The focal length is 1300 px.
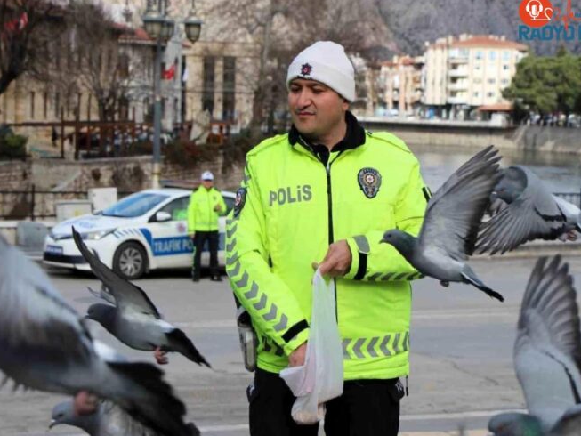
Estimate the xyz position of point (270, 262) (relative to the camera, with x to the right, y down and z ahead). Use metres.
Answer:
(-0.07, 0.16, 4.73)

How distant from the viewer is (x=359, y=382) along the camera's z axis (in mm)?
4639

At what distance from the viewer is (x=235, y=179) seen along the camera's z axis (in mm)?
57533

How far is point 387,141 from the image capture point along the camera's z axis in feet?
15.7

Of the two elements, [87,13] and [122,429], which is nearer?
[122,429]

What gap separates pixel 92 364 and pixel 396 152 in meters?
1.68

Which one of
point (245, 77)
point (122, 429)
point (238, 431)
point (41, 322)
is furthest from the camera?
point (245, 77)

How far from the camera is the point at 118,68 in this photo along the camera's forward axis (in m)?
67.2

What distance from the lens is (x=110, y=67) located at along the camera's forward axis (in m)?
66.7

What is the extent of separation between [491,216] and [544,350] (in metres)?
1.29

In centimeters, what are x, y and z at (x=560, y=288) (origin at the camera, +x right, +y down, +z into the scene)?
(91, 24, 440)

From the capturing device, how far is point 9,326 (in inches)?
132

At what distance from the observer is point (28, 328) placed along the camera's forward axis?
3365 mm

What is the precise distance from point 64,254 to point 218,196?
101 inches

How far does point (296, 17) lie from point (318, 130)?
2041 inches

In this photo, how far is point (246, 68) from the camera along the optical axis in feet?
202

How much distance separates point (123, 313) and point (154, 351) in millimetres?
173

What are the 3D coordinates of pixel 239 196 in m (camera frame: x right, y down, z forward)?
(-0.19, -0.08, 4.78)

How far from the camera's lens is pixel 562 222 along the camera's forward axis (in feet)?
18.4

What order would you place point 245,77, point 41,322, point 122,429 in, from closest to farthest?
point 41,322
point 122,429
point 245,77

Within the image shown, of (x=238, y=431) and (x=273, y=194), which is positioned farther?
(x=238, y=431)

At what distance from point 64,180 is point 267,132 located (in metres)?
12.7
